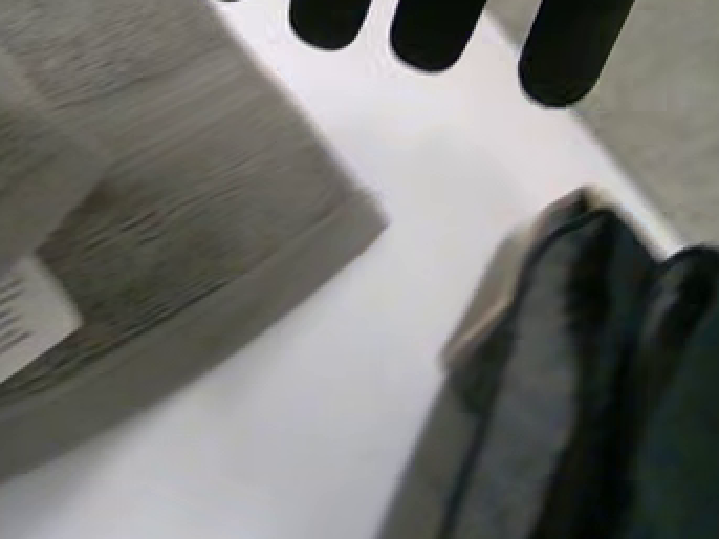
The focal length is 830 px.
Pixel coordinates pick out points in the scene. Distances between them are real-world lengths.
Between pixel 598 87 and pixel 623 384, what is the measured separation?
375mm

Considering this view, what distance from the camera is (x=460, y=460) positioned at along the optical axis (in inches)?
12.47

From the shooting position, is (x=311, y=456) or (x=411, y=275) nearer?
(x=311, y=456)

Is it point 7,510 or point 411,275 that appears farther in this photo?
point 411,275

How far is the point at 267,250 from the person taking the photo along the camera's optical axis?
0.984 feet

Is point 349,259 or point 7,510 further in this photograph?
point 349,259

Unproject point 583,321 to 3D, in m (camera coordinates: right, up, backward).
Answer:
(0.081, -0.018, -0.317)

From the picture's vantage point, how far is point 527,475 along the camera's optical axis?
0.26 m

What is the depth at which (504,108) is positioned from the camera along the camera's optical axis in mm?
524

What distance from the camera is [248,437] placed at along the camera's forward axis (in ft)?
0.84

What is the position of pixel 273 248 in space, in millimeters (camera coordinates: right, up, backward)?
(-32, 8, -302)

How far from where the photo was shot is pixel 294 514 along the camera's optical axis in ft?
0.83

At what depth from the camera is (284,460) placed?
0.26 m

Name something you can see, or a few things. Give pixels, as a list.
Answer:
- white label [3, 330]

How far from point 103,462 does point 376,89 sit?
0.843 feet

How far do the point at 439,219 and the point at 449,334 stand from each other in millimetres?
64

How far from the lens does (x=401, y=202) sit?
37.6 cm

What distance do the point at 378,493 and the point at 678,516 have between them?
0.10 meters
